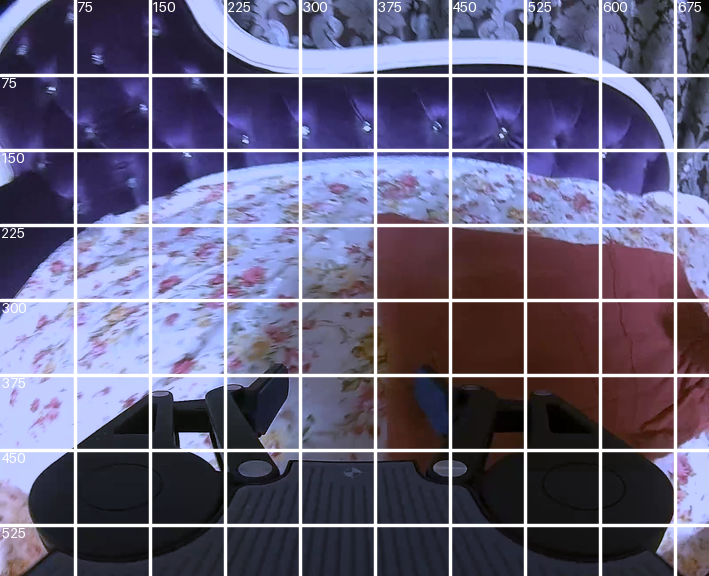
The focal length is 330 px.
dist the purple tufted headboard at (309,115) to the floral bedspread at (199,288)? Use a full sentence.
The floral bedspread at (199,288) lies at a distance from the purple tufted headboard at (309,115) of about 32.4 cm.

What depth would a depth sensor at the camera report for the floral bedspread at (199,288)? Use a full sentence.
The camera is separated from the floral bedspread at (199,288) by 28.8 cm.

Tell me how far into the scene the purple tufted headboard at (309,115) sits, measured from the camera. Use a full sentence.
In this image, the depth of the purple tufted headboard at (309,115) is roughly 44.9 cm.

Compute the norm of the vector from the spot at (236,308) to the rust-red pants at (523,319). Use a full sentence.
From the spot at (236,308) to the rust-red pants at (523,319) it is 22.2 cm.

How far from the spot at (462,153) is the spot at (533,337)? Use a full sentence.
distance from the spot at (533,337) to the spot at (462,153) is roughly 34.9 cm

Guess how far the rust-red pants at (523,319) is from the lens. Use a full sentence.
Seen from the camera, the rust-red pants at (523,319) lies at a depth of 20.4 cm.

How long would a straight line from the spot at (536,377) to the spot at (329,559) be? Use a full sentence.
From the spot at (536,377) to the spot at (329,559) it is 17.7 cm.

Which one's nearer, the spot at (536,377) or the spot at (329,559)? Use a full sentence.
In this photo, of the spot at (536,377) and the spot at (329,559), the one closer to the camera is the spot at (329,559).

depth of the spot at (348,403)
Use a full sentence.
From the lens, the spot at (348,403) is about 20.1 cm away.

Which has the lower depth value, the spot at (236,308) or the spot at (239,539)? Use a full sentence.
Out of the spot at (236,308) and the spot at (239,539), closest to the camera is the spot at (239,539).

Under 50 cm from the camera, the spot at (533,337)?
Yes.

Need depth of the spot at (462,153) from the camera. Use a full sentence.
The spot at (462,153) sits 44.2 cm from the camera.

